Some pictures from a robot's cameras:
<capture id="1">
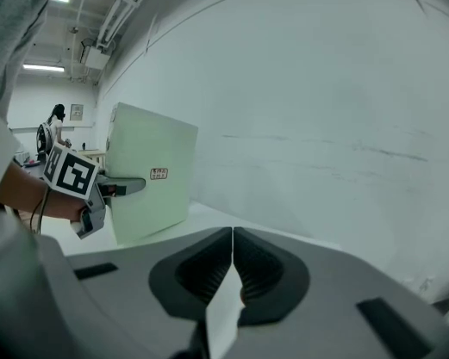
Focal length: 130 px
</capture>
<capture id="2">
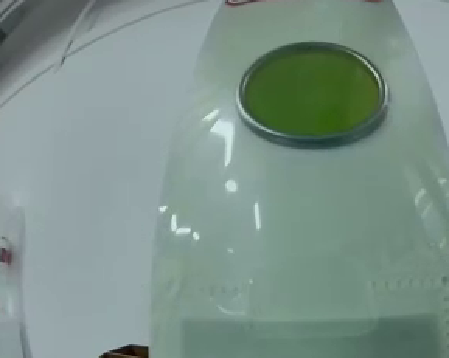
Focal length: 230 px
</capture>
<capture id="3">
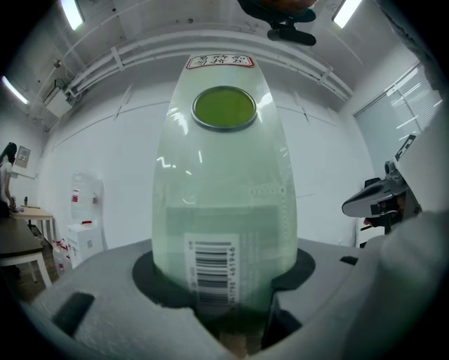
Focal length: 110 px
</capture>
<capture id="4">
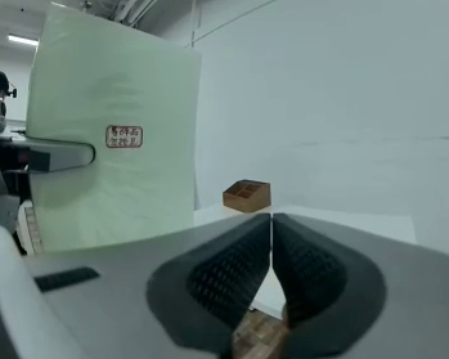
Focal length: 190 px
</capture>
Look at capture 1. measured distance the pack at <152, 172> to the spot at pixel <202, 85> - 0.670 m
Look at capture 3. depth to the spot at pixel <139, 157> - 0.793 m
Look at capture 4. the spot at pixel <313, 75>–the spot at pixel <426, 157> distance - 0.765 m
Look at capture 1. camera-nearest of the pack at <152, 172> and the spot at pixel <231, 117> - the pack at <152, 172>
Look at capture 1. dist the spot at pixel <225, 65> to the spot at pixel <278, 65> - 0.299 m
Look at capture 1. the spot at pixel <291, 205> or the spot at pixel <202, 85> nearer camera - the spot at pixel <291, 205>
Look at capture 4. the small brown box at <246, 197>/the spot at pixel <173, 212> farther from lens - the small brown box at <246, 197>
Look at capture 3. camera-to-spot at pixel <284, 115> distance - 1.070 m
